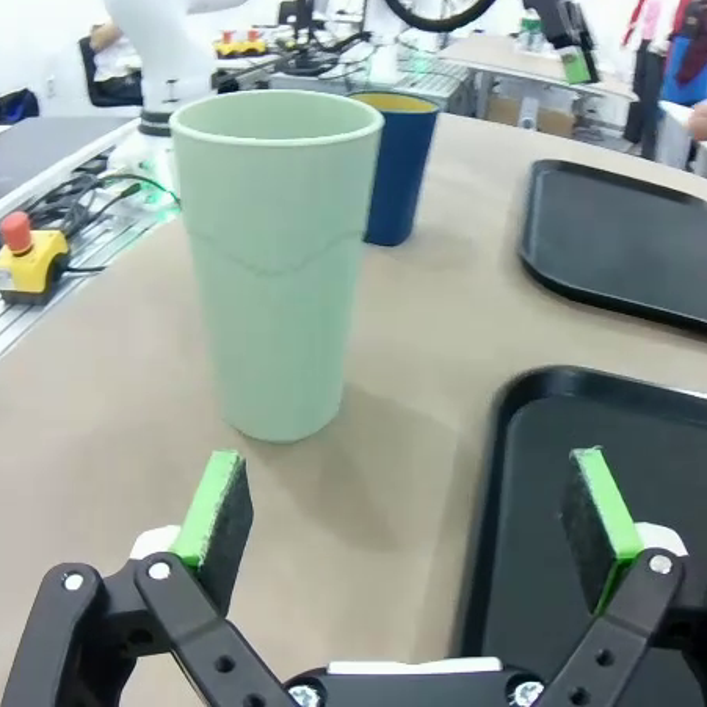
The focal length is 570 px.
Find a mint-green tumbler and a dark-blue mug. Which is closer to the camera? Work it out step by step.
Mint-green tumbler: at (278, 165), depth ≈ 18.8 cm
Dark-blue mug: at (409, 118), depth ≈ 40.2 cm
Compare the depths: 18.8 < 40.2
Closer to the camera: mint-green tumbler
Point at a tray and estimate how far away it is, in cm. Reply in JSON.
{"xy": [618, 243], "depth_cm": 53.4}
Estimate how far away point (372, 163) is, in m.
0.22
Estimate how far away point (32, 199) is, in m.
0.70
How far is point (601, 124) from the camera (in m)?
4.37
